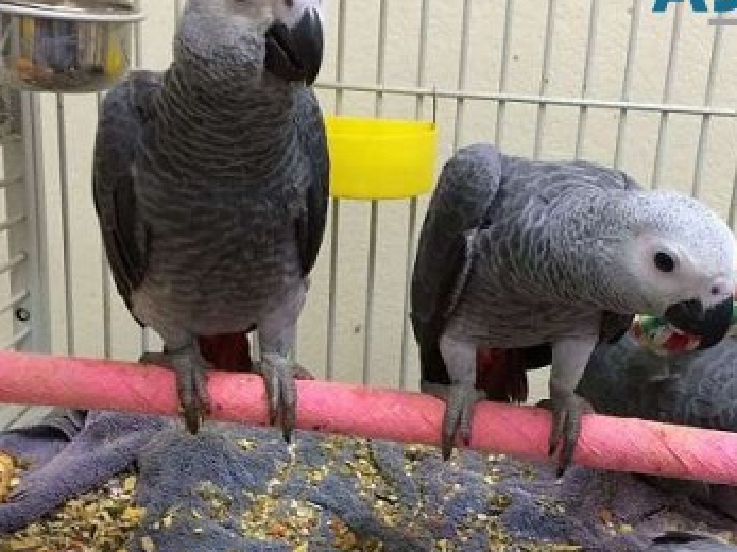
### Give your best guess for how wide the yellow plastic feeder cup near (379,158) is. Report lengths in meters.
Approx. 0.068 m.

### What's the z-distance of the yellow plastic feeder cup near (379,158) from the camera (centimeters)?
Approx. 102.3 cm.

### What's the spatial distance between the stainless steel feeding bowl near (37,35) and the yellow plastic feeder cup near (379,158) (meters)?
Approx. 0.226 m.

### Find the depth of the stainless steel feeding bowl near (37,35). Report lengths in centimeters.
Approx. 94.6 cm.

